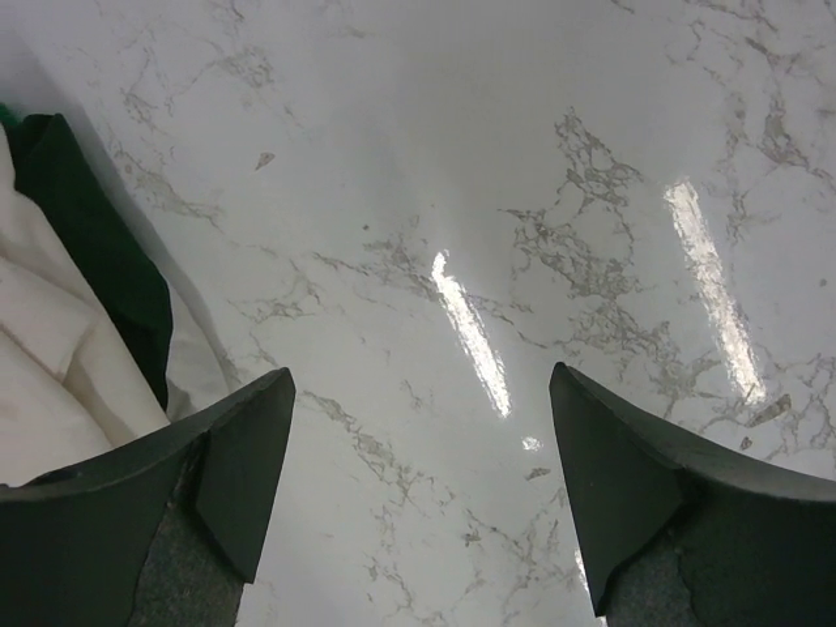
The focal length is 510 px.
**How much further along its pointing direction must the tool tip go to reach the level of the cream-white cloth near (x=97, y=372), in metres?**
That'd be 0.06 m.

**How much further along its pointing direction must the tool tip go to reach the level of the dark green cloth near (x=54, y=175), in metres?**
That'd be 0.13 m.

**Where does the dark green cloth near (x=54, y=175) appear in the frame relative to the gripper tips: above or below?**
The dark green cloth near (x=54, y=175) appears above the gripper tips in the frame.

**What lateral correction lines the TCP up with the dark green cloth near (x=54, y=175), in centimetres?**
18 cm left, roughly.

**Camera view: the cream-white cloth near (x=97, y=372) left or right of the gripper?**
The answer is left.

